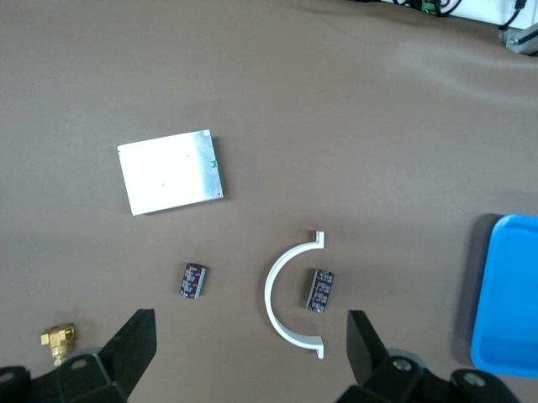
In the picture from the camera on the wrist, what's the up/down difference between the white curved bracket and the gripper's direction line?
18.0 centimeters down
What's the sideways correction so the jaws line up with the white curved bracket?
6.2 centimeters to the right
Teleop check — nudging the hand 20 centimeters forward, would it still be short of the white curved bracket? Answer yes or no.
yes
